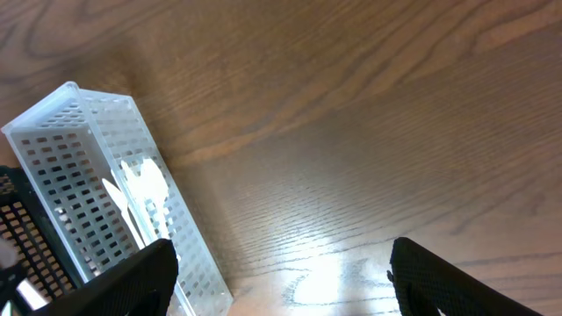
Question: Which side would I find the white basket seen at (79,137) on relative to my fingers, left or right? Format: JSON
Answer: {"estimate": "left"}

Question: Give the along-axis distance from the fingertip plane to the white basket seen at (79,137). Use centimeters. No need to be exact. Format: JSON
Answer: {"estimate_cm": 30}

